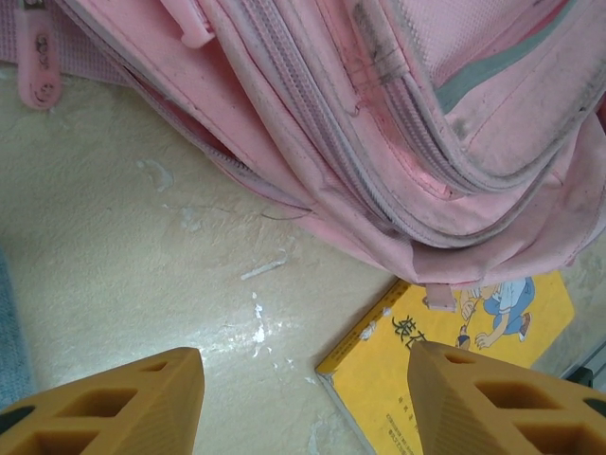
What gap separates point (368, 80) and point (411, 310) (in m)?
0.150

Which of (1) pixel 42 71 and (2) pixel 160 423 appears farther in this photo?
(1) pixel 42 71

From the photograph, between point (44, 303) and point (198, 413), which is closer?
point (198, 413)

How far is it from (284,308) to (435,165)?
100 millimetres

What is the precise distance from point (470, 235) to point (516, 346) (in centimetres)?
17.9

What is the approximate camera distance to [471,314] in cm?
25.4

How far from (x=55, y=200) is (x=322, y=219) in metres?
0.097

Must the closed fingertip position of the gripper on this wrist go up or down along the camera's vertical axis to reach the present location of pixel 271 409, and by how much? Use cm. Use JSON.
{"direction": "down", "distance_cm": 5.9}

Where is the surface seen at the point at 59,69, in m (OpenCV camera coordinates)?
(-0.081, -0.052, 0.123)

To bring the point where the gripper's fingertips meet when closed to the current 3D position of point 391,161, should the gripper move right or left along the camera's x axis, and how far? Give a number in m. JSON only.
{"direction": "right", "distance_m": 0.032}

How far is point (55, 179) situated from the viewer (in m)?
0.127

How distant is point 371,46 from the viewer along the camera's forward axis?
0.111 meters

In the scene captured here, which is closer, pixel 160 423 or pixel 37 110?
pixel 160 423

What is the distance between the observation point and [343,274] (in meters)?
0.204

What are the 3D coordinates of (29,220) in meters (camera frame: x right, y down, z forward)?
(-0.092, -0.002, 0.124)

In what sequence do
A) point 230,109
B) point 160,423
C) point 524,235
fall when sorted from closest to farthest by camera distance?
point 160,423, point 230,109, point 524,235

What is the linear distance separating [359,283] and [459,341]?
95mm

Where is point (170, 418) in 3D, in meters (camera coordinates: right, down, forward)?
(-0.026, 0.039, 0.074)

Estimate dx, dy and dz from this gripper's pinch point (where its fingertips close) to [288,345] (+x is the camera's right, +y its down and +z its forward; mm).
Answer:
(-6, 27, 94)

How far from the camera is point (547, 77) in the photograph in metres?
0.170

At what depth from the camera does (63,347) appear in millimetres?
133

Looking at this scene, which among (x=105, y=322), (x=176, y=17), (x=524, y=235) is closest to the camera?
(x=176, y=17)

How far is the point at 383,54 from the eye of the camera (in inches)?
4.34

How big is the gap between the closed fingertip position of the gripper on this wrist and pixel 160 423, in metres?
0.037

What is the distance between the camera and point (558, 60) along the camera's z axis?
17.5cm

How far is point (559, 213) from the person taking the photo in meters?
0.196

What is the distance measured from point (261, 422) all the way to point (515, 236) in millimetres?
154
